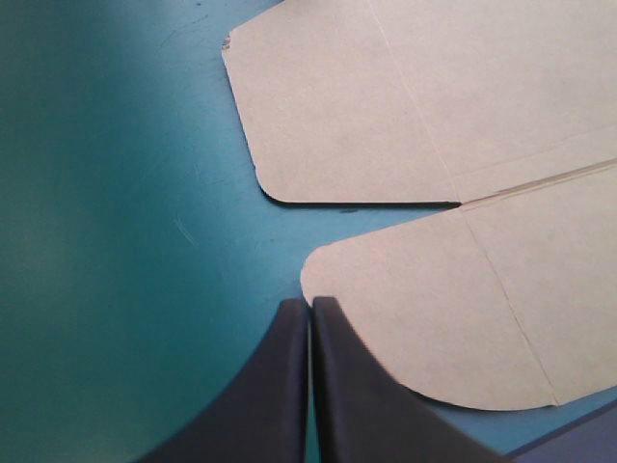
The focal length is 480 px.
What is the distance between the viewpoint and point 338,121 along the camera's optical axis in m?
0.272

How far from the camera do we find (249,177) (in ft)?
0.852

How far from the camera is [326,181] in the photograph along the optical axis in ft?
0.840

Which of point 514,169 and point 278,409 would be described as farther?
point 514,169

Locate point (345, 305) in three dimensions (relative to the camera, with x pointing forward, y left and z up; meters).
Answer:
(0.228, -0.019, -0.047)

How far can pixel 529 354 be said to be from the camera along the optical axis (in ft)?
0.706

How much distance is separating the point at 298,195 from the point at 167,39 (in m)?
0.140

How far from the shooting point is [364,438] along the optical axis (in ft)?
0.206

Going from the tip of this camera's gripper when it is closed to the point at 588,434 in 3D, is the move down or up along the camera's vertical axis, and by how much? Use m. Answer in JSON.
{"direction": "down", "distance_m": 0.064}

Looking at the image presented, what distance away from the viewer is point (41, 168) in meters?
0.268

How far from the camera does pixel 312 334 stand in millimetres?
100

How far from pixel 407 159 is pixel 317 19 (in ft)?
0.373

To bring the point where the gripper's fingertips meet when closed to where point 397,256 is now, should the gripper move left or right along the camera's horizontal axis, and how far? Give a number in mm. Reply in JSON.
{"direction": "right", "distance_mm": 45}

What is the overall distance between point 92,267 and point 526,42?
276 mm

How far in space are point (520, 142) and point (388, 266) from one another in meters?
0.103

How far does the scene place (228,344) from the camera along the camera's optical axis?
0.733 feet

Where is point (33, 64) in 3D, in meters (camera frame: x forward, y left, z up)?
(0.300, 0.169, 0.089)

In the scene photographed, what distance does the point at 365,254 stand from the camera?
0.238 m

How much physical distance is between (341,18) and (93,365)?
241 mm

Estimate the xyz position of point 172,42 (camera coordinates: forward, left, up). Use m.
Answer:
(0.302, 0.083, 0.104)

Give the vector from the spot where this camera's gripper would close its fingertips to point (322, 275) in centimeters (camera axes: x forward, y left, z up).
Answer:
(11.5, -0.7, -0.2)

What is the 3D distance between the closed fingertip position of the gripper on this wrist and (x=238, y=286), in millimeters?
120

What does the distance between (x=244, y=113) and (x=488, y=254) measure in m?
0.153

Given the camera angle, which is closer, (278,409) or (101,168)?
(278,409)
